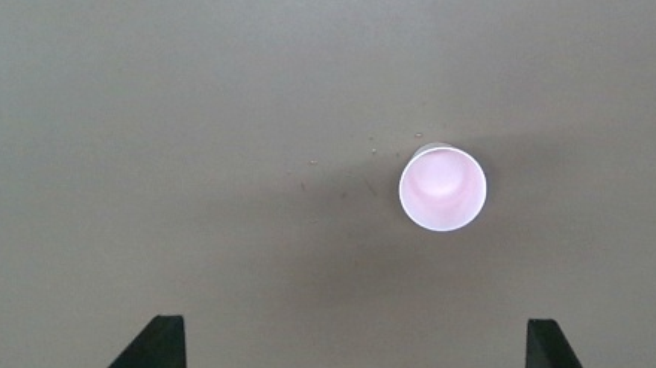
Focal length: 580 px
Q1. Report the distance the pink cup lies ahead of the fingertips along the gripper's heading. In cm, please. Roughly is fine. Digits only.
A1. 42

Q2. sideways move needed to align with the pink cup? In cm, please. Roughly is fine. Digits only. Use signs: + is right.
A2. 6

